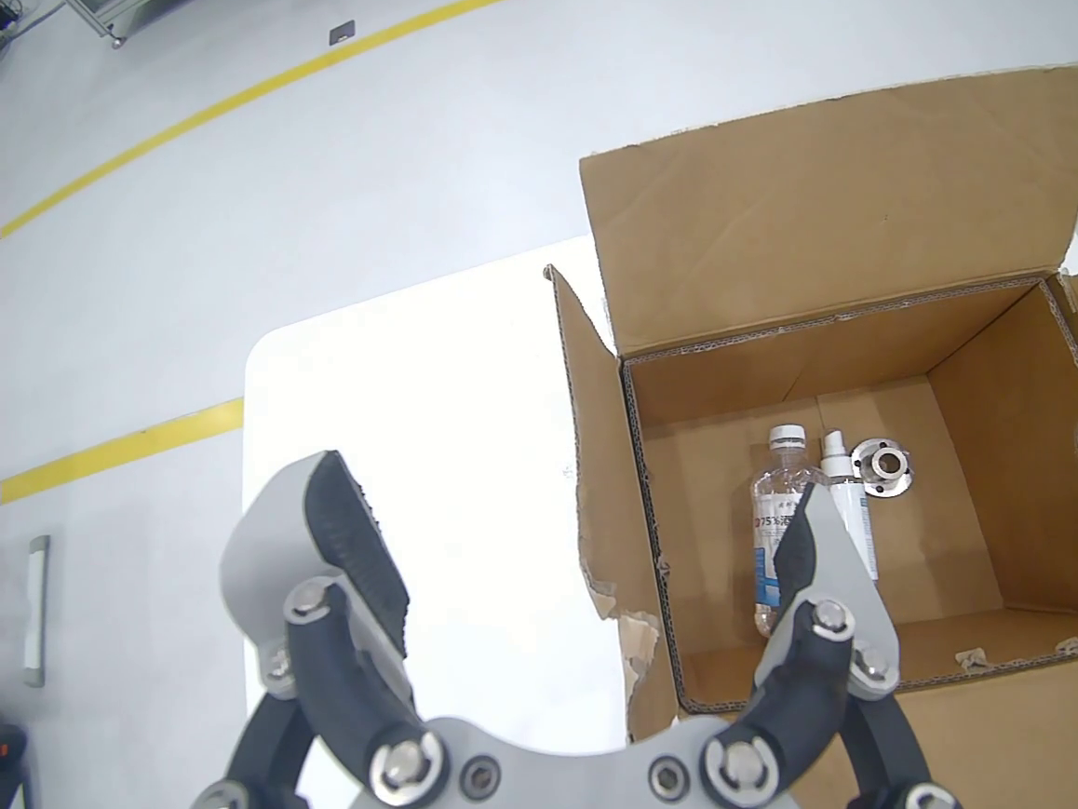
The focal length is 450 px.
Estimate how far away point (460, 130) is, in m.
1.413
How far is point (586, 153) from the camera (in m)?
1.310
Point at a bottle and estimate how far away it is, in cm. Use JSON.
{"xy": [850, 496], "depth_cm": 37.4}
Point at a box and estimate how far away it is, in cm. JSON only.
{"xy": [854, 264], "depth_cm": 27.7}
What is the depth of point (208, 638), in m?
1.160
